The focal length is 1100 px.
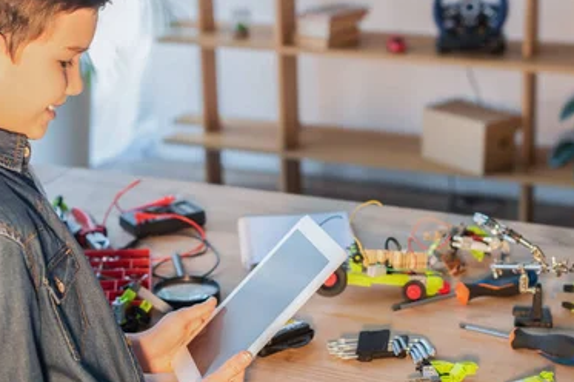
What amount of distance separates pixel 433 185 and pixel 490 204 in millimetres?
277

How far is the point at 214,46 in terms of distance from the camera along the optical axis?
13.5 ft

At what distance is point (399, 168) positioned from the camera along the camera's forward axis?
154 inches

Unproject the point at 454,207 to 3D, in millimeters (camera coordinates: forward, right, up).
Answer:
(4251, 645, -62)

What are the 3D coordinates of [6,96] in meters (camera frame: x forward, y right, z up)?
(1.24, -0.32, 0.11)

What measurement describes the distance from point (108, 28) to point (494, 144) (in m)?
1.52

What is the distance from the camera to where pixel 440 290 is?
1751 millimetres

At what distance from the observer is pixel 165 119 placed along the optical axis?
4.89 meters

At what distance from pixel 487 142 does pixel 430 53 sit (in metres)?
0.37

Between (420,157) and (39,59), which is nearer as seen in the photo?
(39,59)

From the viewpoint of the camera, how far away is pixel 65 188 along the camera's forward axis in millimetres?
2215

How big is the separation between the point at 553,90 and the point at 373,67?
2.33 feet

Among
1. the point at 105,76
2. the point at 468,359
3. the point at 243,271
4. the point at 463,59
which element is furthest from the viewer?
the point at 105,76

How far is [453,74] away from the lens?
14.1ft

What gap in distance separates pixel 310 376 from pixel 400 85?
117 inches

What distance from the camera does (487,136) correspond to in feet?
12.3

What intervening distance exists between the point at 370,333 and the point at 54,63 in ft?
2.10

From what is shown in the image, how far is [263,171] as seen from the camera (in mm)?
4706

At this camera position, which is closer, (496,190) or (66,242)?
(66,242)

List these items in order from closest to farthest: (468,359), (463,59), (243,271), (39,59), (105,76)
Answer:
(39,59)
(468,359)
(243,271)
(463,59)
(105,76)

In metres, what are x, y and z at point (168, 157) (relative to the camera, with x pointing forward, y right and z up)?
(4.88, -0.53, 0.15)

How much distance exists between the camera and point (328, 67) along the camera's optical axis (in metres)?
4.49

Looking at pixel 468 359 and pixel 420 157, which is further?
pixel 420 157
